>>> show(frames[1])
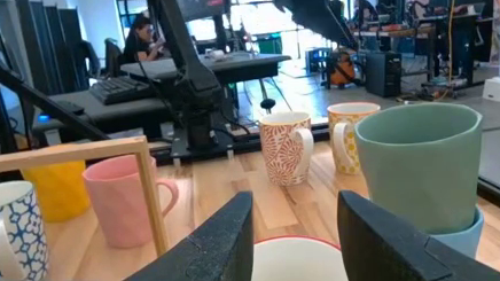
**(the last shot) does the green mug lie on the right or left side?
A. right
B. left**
A.

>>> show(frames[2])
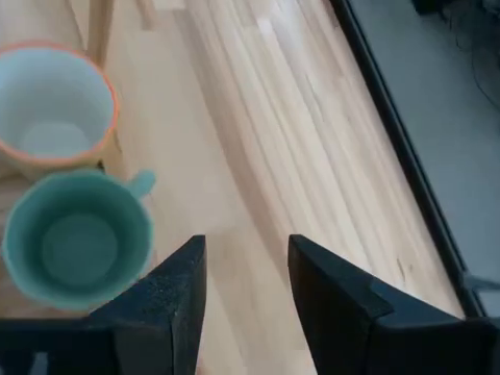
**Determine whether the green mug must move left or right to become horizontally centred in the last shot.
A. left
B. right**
B.

